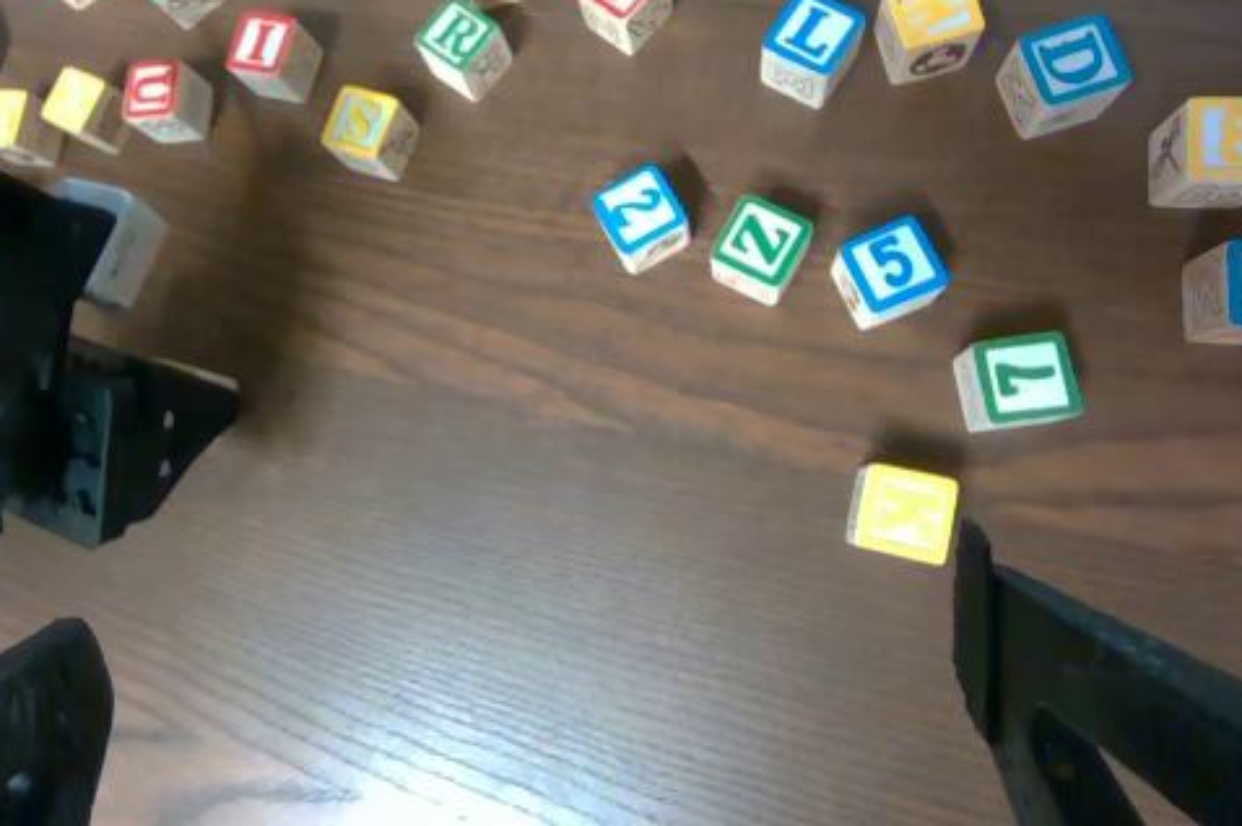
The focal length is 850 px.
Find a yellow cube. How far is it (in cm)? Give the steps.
Pixel: (902, 515)
Opposite edges: (894, 553), (911, 472)
Size in the image = √((911 − 894)² + (553 − 472)²) = 83 px
Actual size ≈ 2.9 cm
Distance = focal length × actual size ÷ size in the image = 850 × 2.9 ÷ 83 = 29.7 cm
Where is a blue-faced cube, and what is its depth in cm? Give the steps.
Pixel: (889, 271)
Opposite edges: (868, 231), (908, 313)
Size in the image = √((908 − 868)² + (313 − 231)²) = 91 px
Actual size ≈ 3.4 cm
Distance = focal length × actual size ÷ size in the image = 850 × 3.4 ÷ 91 = 31.8 cm
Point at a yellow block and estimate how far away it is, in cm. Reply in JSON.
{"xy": [936, 11], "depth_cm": 32.6}
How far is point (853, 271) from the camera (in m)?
0.316
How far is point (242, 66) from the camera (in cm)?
40.5
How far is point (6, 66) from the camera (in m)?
0.488
